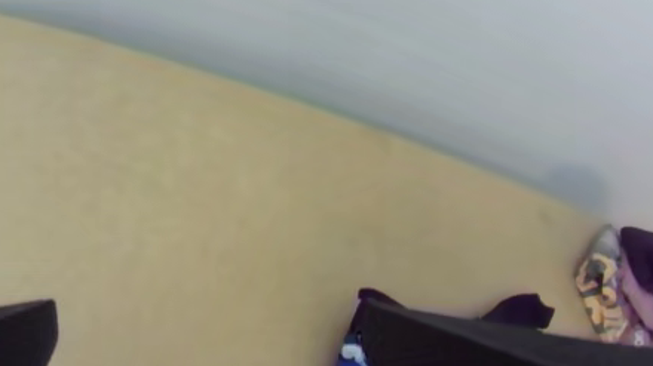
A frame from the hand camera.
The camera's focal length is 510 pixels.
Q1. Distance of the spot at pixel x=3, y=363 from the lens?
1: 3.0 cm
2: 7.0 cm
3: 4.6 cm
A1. 2

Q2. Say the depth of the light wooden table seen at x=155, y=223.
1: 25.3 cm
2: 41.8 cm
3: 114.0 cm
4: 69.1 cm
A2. 2

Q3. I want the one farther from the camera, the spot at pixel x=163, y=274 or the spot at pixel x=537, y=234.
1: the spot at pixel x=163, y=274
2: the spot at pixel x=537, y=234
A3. 2

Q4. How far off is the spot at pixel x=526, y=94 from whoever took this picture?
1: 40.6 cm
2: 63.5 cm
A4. 2

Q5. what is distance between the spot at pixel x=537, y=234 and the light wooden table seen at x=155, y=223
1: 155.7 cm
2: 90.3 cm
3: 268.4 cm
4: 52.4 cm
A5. 4

